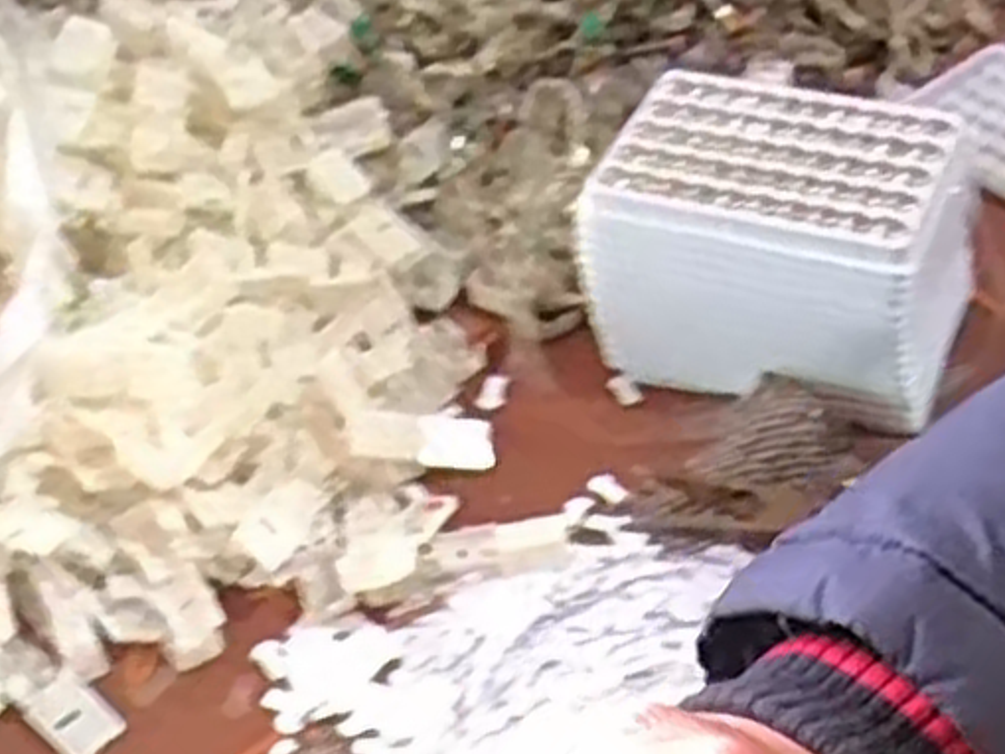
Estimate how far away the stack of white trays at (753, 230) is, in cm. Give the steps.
Endpoints: (573, 209), (973, 283)
Real size ≈ 15.8 cm
Apparent size = √((973 - 573)² + (283 - 209)²) = 407 px
Focal length ≈ 1400 px
Depth = focal length · real size / apparent size = 1400 · 15.8 / 407 = 54.3 cm
